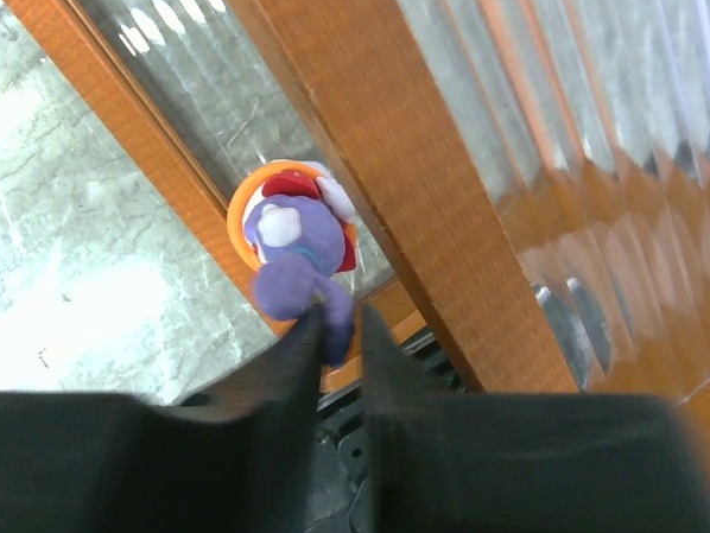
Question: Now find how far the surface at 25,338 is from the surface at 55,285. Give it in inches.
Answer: 1.1

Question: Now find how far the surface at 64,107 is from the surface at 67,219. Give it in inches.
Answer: 1.8

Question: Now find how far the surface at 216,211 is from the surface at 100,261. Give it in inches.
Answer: 2.6

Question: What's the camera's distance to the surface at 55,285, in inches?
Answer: 8.1

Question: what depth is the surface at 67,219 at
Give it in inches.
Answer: 7.9

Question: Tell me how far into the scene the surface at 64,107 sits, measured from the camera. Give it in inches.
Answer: 7.4

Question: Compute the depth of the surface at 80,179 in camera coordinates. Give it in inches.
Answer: 7.8

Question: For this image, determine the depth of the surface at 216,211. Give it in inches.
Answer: 7.5

